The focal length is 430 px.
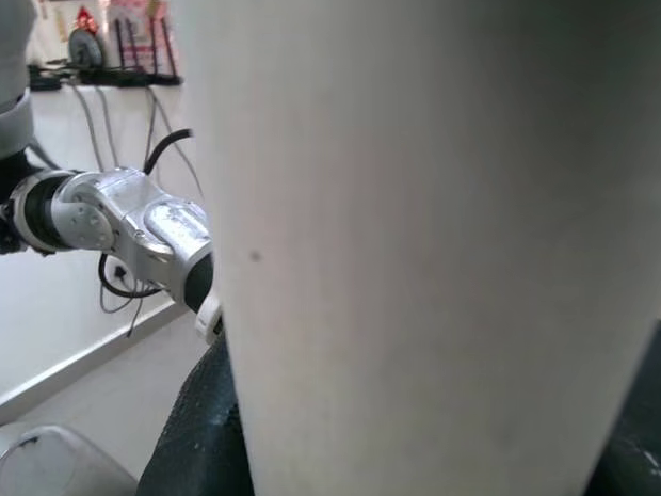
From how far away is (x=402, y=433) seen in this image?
0.181ft

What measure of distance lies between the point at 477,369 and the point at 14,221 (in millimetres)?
382

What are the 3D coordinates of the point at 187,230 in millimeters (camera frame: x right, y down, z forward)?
(-94, -11, 283)

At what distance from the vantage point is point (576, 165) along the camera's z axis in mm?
42

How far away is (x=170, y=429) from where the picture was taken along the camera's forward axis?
2.43 inches

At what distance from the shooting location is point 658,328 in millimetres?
62

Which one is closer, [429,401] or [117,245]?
[429,401]

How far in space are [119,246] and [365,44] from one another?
0.30 m

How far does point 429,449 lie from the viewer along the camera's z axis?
5.6 cm

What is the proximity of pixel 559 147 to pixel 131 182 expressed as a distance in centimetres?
31.7

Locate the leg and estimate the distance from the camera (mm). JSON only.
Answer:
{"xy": [438, 235], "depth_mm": 45}

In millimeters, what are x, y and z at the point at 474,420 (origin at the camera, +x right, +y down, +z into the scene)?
(18, 21, 54)

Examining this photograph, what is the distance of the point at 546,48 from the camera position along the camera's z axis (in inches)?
1.51

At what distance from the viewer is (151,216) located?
0.29 metres

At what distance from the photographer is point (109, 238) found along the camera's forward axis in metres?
0.30

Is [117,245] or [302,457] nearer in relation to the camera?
[302,457]

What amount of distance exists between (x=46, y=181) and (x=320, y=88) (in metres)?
0.36

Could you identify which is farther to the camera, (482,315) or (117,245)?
(117,245)
